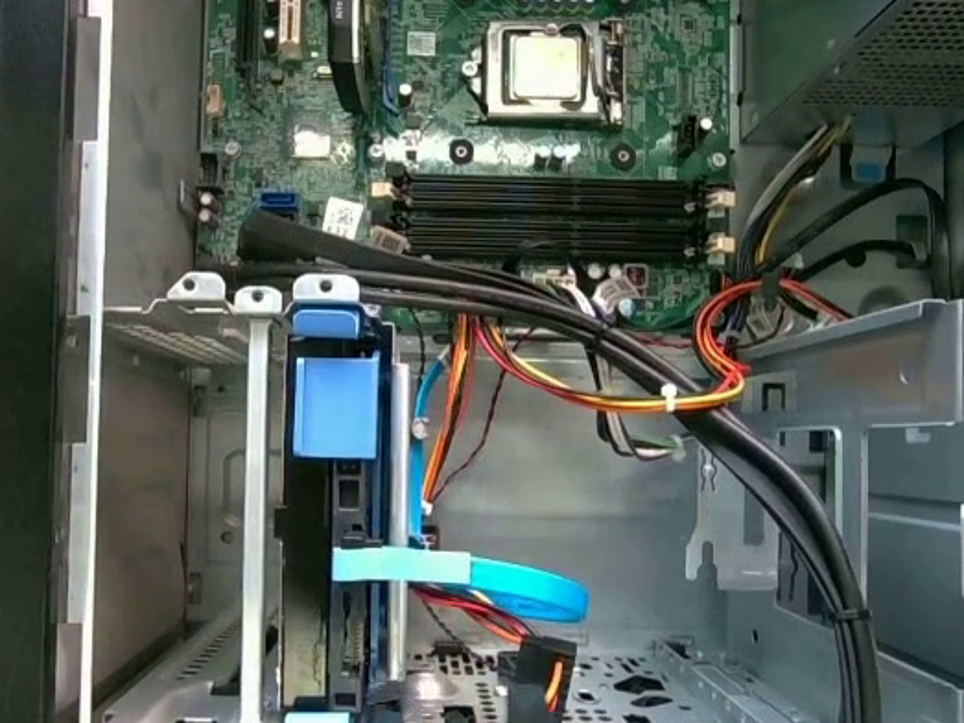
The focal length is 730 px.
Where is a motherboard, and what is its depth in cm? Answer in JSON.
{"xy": [531, 122], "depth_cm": 33.8}
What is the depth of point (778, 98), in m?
0.315
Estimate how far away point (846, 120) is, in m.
0.322
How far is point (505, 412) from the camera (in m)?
0.354
